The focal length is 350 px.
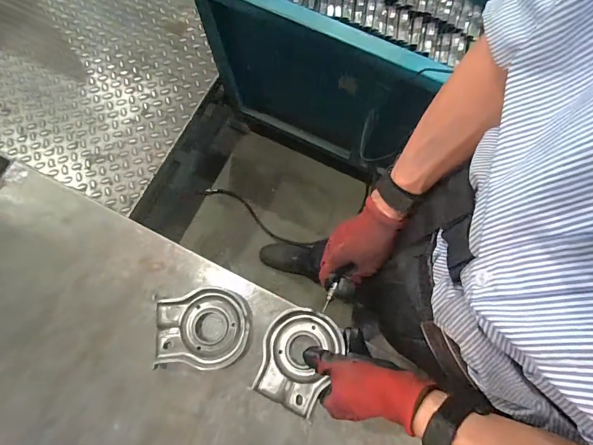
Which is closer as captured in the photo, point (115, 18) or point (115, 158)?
point (115, 158)

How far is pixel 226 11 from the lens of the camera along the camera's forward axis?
78.2 centimetres

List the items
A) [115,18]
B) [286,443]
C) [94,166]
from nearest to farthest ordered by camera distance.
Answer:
1. [286,443]
2. [94,166]
3. [115,18]

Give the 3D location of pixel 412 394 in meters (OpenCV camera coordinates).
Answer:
(0.111, 0.165, 0.333)

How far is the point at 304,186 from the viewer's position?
137.3 cm

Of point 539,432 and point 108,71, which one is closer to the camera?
point 539,432

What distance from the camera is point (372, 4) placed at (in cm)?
109.3

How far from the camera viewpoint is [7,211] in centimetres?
51.5

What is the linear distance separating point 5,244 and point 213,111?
90.4cm

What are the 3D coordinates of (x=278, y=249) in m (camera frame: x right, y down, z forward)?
(-0.063, 0.095, 1.232)

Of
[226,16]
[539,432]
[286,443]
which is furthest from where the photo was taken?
[226,16]

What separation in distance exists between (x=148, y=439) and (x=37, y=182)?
1.312 feet

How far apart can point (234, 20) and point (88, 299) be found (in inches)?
26.72

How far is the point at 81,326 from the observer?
0.48m

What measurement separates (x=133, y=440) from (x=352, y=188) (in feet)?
3.69

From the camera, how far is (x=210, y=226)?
125.3 cm

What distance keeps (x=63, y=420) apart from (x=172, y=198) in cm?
84.4

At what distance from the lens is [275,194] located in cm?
133.9

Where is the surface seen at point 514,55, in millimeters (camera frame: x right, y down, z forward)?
(180, -138, 285)

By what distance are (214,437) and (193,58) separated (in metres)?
1.04

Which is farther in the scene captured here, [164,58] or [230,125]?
[230,125]

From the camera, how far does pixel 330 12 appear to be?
1.10 metres

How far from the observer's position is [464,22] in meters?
1.07
